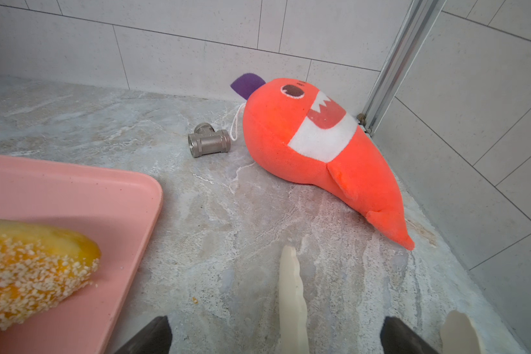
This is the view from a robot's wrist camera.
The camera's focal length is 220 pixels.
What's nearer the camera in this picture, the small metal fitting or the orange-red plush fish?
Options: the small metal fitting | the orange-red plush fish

the orange-red plush fish

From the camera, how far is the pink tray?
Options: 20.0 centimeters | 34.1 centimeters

20.0 centimeters

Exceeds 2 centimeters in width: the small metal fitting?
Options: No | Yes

Yes

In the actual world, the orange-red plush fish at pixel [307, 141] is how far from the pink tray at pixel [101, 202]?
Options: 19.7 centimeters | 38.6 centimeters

19.7 centimeters

